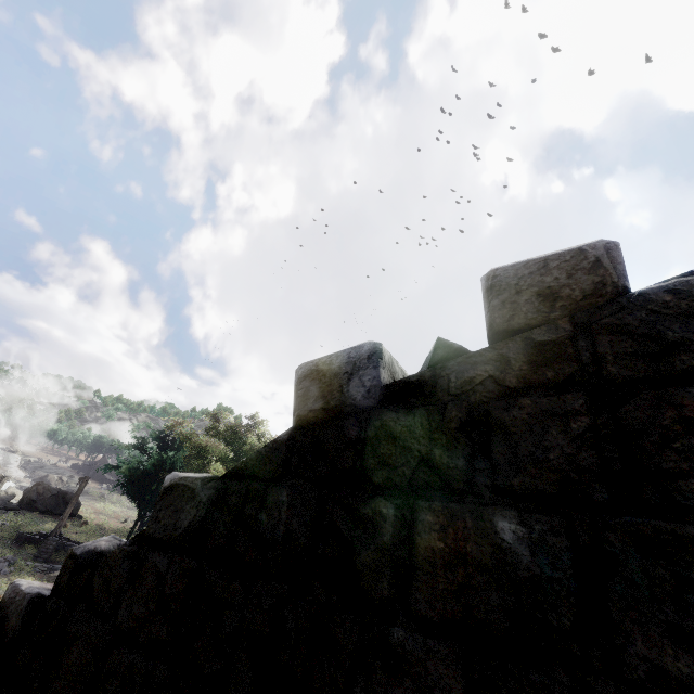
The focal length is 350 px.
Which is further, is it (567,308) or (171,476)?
(171,476)

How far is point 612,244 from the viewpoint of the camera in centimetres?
164

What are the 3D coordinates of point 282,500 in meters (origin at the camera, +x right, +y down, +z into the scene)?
(-0.37, 0.89, 2.01)

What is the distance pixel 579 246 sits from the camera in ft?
5.61

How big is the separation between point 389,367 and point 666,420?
1.31 m

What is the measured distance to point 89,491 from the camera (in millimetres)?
65188

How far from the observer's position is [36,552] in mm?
20594

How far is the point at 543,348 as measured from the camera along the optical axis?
64.2 inches

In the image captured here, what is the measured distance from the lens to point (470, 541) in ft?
4.56

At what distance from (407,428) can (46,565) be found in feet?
87.8

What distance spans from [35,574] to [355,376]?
2548 centimetres

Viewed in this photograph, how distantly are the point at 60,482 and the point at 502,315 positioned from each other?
96.8 meters

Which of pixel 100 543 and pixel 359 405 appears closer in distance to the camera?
pixel 359 405

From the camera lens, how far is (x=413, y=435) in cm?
177

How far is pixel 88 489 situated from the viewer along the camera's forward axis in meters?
68.6

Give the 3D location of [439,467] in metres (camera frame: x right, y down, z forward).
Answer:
(0.43, 0.56, 1.61)

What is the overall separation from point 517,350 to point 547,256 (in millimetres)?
523

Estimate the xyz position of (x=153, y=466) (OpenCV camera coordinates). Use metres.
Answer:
(-18.32, 11.34, 32.84)

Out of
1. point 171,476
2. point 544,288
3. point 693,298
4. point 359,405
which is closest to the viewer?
point 693,298

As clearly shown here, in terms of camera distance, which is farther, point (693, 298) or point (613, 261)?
point (613, 261)

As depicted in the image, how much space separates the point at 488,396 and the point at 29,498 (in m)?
50.9

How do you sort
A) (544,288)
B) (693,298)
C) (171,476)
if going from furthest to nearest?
(171,476), (544,288), (693,298)

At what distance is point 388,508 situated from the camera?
64.8 inches
